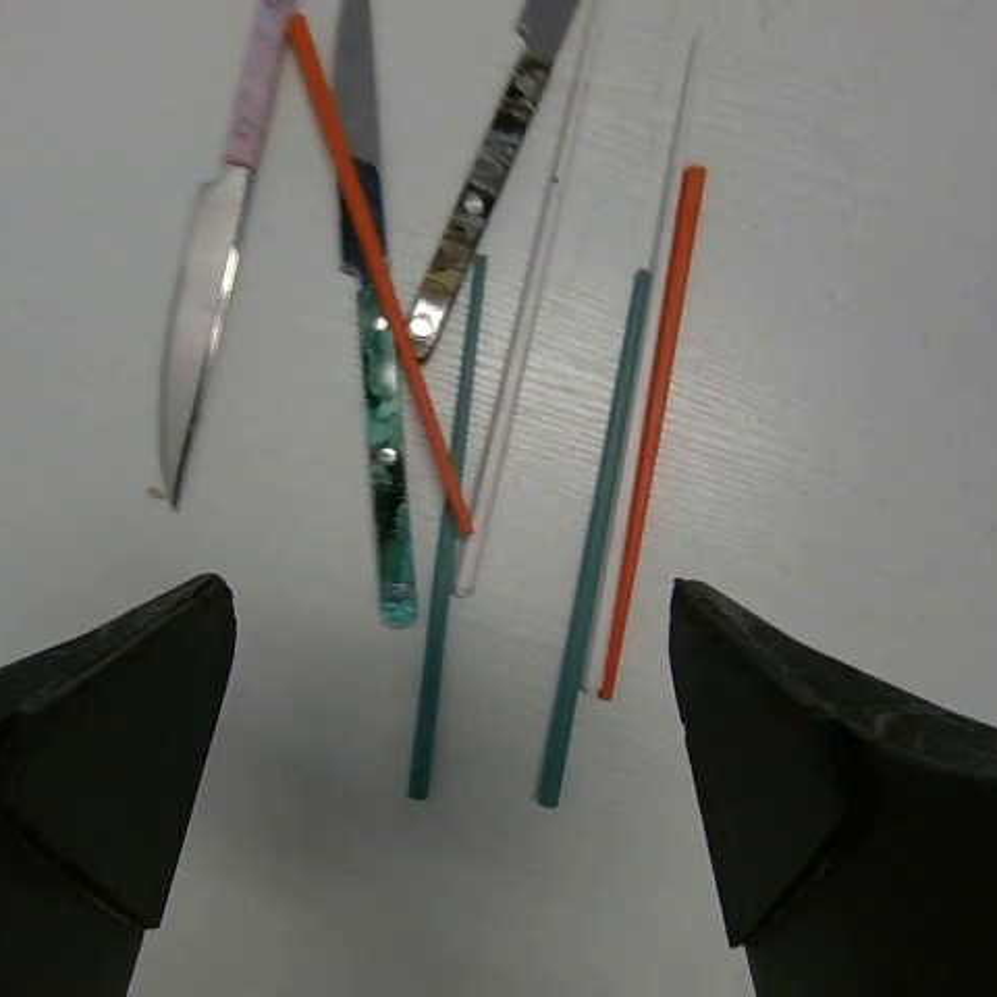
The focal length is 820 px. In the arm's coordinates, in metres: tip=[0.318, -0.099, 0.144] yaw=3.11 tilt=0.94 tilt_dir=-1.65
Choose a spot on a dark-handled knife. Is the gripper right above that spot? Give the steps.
Dark-handled knife: at (356, 73)
Where the gripper would land: (439, 577)
Offset right in the image ≈ -0.030 m
Offset up in the image ≈ 0.175 m
Image right, in the arm's axes = (cos(yaw), sin(yaw)) = (cos(3.11), sin(3.11)) = (-1.000, 0.032)
Image up, in the arm's axes = (-sin(yaw), cos(yaw)) = (-0.032, -1.000)
Move = offset right * image right + offset up * image up = -0.030 * (-1.000, 0.032) + 0.175 * (-0.032, -1.000) = (0.024, -0.176) m
Goal = tip + move = (0.318, -0.099) + (0.024, -0.176) = (0.342, -0.275) m
Length of the move = sqrt(0.024^2 + (-0.176)^2) = 0.178 m
Lined up (within 0.02 m)? 0.178 >= 0.02, so no
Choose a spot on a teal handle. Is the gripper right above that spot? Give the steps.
Teal handle: at (397, 593)
Where the gripper would land: (439, 577)
Offset right in the image ≈ -0.015 m
Offset up in the image ≈ -0.005 m
Image right, in the arm's axes = (cos(yaw), sin(yaw)) = (cos(3.11), sin(3.11)) = (-1.000, 0.032)
Image up, in the arm's axes = (-sin(yaw), cos(yaw)) = (-0.032, -1.000)
Move = offset right * image right + offset up * image up = -0.015 * (-1.000, 0.032) + (-0.005) * (-0.032, -1.000) = (0.015, 0.005) m
Goal = tip + move = (0.318, -0.099) + (0.015, 0.005) = (0.333, -0.094) m
Length of the move = sqrt(0.015^2 + 0.005^2) = 0.016 m
Lined up (within 0.02 m)? 0.016 < 0.02, so yes
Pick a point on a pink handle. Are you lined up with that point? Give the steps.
Pink handle: at (268, 46)
Where the gripper would land: (439, 577)
Offset right in the image ≈ -0.060 m
Offset up in the image ≈ 0.184 m
Image right, in the arm's axes = (cos(yaw), sin(yaw)) = (cos(3.11), sin(3.11)) = (-1.000, 0.032)
Image up, in the arm's axes = (-sin(yaw), cos(yaw)) = (-0.032, -1.000)
Move = offset right * image right + offset up * image up = -0.060 * (-1.000, 0.032) + 0.184 * (-0.032, -1.000) = (0.054, -0.186) m
Goal = tip + move = (0.318, -0.099) + (0.054, -0.186) = (0.372, -0.285) m
Length of the move = sqrt(0.054^2 + (-0.186)^2) = 0.194 m
Lined up (within 0.02 m)? 0.194 >= 0.02, so no
